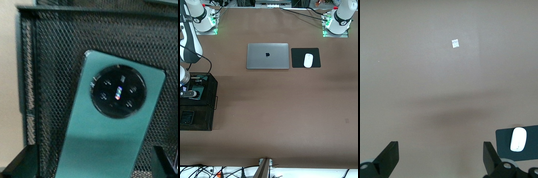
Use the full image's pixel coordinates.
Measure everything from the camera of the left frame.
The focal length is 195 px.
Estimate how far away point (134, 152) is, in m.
0.181
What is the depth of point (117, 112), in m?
0.172
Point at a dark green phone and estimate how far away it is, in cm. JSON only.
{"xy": [108, 139], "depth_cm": 17.9}
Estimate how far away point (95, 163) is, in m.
0.184
